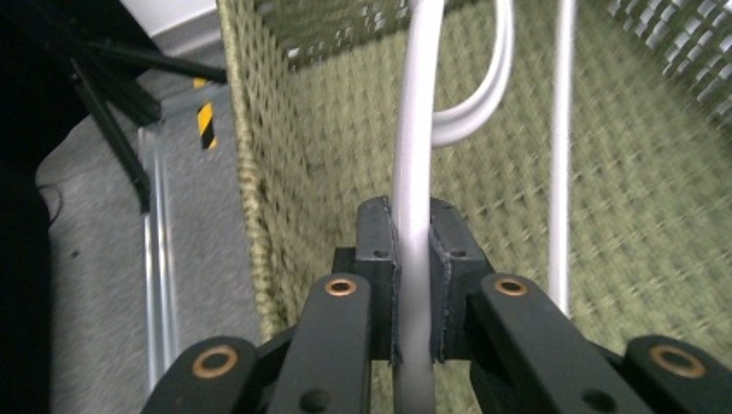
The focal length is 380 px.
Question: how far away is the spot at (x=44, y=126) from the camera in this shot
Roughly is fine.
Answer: About 1.09 meters

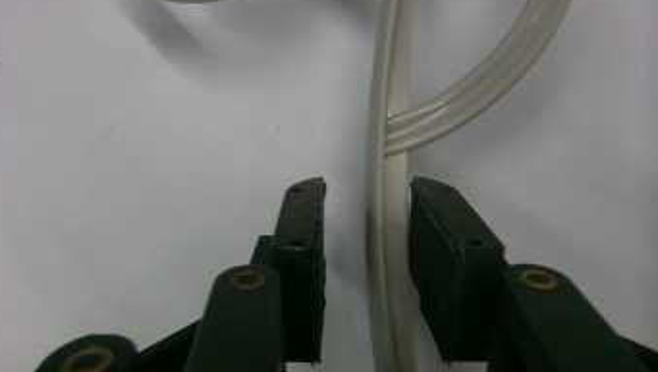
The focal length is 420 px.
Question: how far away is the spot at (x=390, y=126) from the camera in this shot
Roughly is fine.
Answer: About 0.09 meters

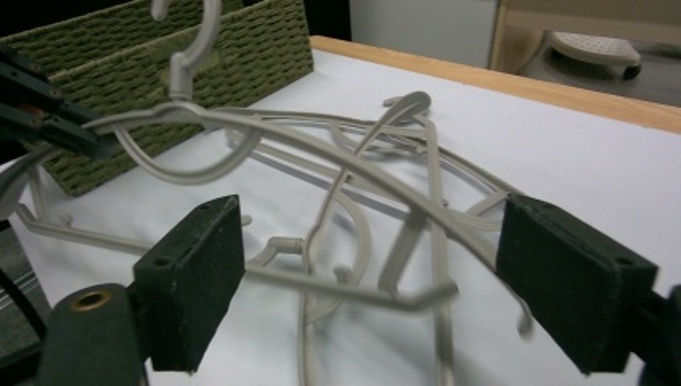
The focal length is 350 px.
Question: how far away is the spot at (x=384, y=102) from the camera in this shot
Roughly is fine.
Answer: About 0.45 meters

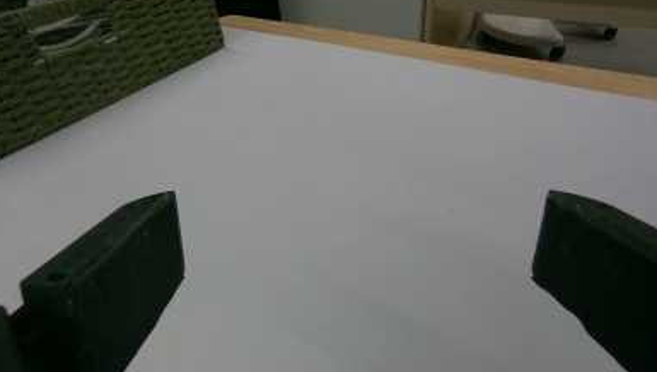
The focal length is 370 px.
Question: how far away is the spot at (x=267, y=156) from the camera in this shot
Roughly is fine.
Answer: About 0.34 meters

